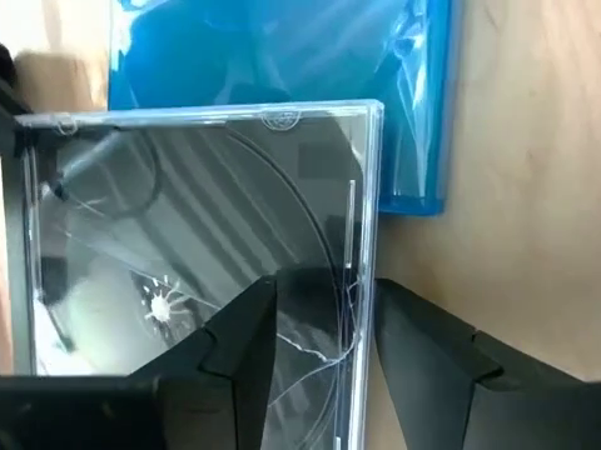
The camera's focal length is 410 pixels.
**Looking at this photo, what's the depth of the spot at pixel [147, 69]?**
Roughly 160 mm.

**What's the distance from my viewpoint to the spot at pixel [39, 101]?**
Roughly 224 mm.

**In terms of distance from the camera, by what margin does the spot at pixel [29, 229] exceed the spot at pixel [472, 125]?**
Roughly 52 mm.

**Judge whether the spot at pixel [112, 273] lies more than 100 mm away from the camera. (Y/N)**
Y.

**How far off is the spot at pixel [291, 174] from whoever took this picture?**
Roughly 118 mm.

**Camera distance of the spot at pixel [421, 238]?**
Roughly 113 mm.

